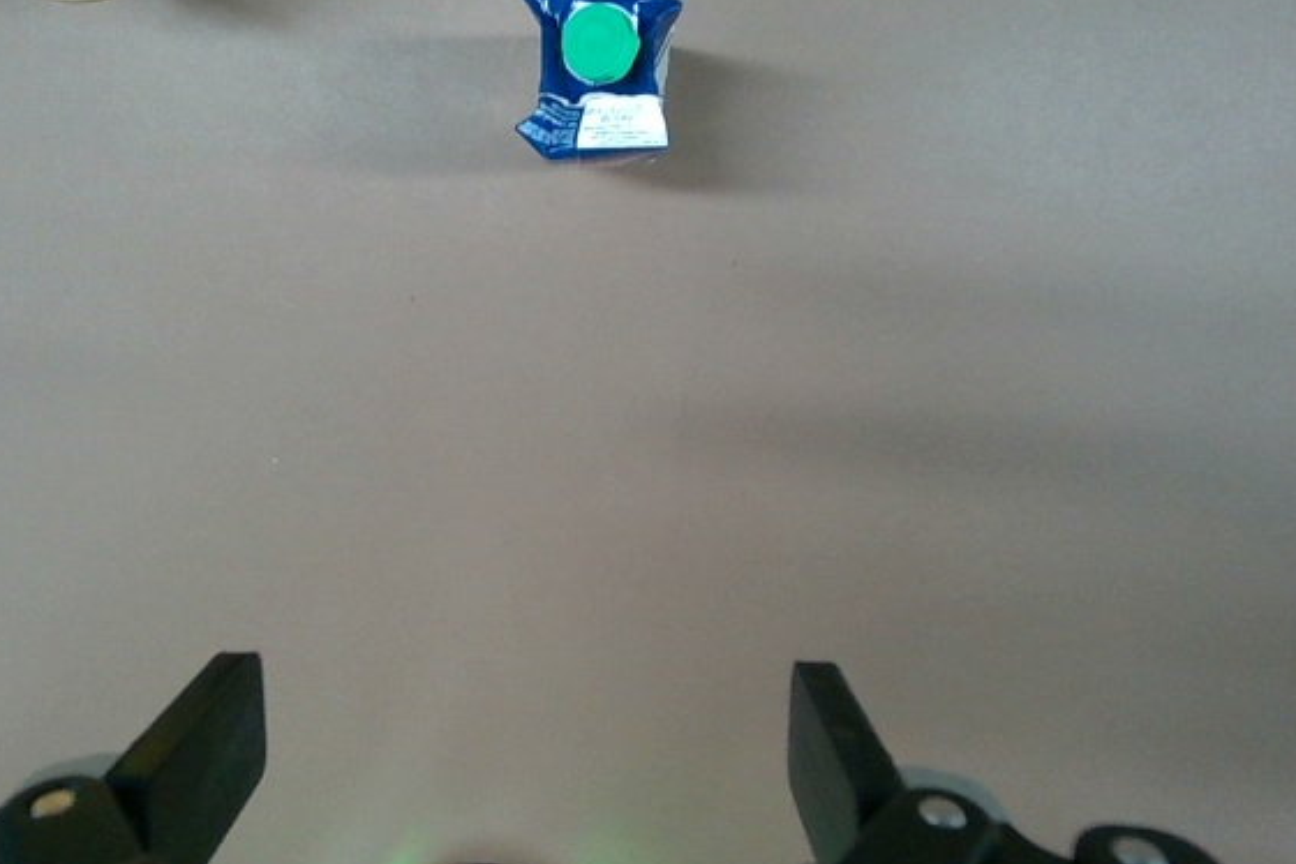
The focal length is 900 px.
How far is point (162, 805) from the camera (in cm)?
11.7
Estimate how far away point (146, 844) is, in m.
0.12
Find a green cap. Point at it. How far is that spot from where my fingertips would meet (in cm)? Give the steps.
Where the fingertips would meet: pixel (528, 711), depth ≈ 16.4 cm
Green cap: pixel (601, 38), depth ≈ 37.0 cm
Ahead = object depth − fingertip depth = 37.0 − 16.4 = 20.6 cm
Right of the fingertips ≈ 1.7 cm
Down from the fingertips ≈ -20.1 cm
Straight-line distance = √(ahead² + right² + down²) = √(20.6² + 1.7² + (-20.1)²) = 28.8 cm
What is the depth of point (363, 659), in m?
0.67
